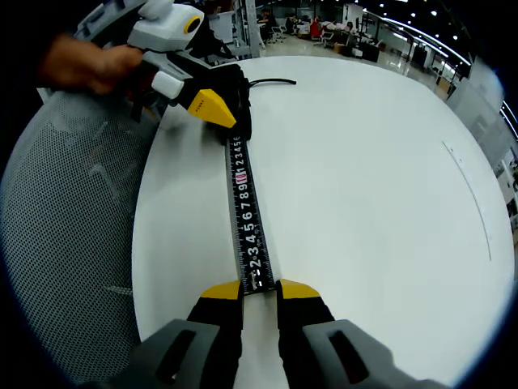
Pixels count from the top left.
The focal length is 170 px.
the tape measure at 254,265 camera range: 0.116 m.
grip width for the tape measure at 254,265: 0.024 m.
